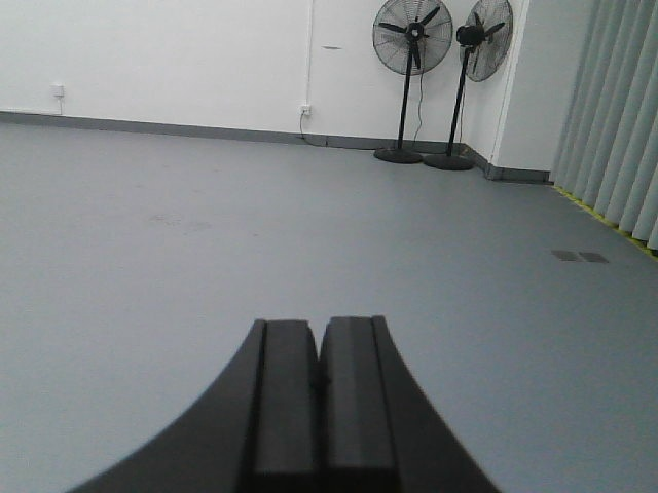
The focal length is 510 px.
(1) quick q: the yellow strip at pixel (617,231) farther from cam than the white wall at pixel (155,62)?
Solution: Nope.
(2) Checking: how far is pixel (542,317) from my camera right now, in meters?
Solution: 1.931 meters.
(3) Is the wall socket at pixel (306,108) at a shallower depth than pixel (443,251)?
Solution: Nope.
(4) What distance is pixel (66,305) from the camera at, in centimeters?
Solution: 180.0 centimeters.
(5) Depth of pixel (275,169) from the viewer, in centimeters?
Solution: 349.1 centimeters.
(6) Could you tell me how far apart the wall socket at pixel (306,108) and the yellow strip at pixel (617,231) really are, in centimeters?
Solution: 237.4 centimeters.
